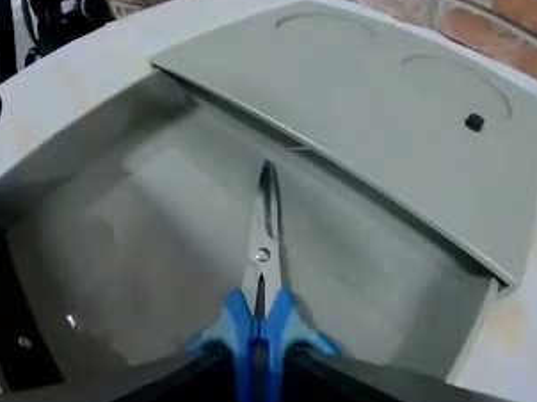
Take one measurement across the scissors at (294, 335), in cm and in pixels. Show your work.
Actual size: about 5.3 cm
Endpoints: (220, 314), (336, 348)
Apparent size = sqrt((336 - 220)^2 + (348 - 314)^2) = 121 px
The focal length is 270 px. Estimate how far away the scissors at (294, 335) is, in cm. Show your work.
Depth = focal length * actual size / apparent size = 270 * 5.3 / 121 = 11.8 cm
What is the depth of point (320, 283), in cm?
12.8
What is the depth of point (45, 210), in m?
0.16
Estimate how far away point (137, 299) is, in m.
0.13
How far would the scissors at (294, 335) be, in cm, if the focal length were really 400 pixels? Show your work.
Depth = focal length * actual size / apparent size = 400 * 5.3 / 121 = 17.5 cm
